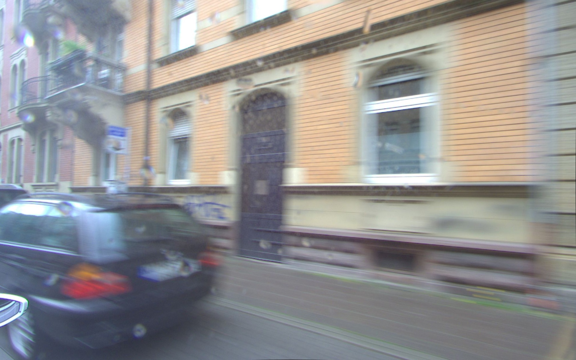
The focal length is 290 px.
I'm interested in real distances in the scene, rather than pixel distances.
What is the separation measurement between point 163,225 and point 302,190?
108 inches

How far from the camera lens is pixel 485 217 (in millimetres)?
4160

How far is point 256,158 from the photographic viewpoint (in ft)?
21.5

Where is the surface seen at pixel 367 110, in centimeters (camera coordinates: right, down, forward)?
(143, -129, 531)

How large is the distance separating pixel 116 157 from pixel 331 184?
7.83 meters

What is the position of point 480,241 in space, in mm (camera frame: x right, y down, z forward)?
(2729, 763, 4190)

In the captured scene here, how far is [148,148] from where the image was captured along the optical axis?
8.39 metres

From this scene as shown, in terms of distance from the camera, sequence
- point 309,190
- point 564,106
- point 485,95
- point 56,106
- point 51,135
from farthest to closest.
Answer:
1. point 51,135
2. point 56,106
3. point 309,190
4. point 485,95
5. point 564,106

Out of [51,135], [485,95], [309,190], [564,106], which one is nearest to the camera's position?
[564,106]

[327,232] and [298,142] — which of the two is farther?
[298,142]

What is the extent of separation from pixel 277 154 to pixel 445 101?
3.25 m

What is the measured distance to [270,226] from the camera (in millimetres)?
6322

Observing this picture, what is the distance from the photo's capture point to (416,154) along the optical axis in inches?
196

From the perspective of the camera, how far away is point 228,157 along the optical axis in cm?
684

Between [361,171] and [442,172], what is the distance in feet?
4.13

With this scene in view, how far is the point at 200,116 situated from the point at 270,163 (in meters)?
2.36

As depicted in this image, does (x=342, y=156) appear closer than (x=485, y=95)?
No

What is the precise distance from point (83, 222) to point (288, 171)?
382cm

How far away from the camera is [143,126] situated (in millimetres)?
8484

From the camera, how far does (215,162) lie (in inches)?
277

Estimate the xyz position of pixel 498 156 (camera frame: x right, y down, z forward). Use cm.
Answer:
(294, -39, 411)

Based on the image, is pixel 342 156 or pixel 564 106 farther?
pixel 342 156

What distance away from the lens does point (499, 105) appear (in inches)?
162
